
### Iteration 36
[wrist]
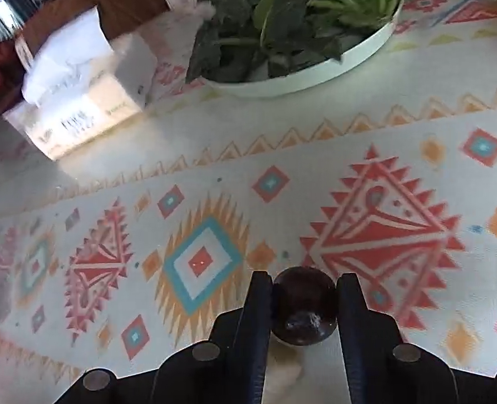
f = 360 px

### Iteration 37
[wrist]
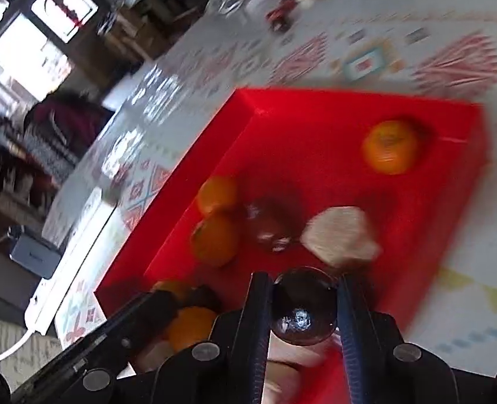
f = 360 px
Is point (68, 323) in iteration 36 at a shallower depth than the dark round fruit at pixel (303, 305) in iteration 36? No
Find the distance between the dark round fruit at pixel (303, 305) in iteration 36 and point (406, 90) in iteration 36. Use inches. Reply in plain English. Estimated: 5.7 in.
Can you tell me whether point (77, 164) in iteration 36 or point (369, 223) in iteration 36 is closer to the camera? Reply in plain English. Point (369, 223) in iteration 36 is nearer the lens.
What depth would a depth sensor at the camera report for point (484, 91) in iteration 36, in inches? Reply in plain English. Looks like 6.4 in.
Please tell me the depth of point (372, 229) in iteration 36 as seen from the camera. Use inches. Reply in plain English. 6.0 in or so.
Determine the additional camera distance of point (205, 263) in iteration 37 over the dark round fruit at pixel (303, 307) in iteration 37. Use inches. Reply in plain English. It's 5.2 in deeper.
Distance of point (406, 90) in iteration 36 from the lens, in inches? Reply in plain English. 7.5 in or so.
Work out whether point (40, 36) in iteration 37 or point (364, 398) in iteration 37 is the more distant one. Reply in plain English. The farther one is point (40, 36) in iteration 37.
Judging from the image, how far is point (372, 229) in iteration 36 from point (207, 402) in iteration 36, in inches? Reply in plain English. Looks like 4.3 in.
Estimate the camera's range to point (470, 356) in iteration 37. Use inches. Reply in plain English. Estimated at 5.1 in.
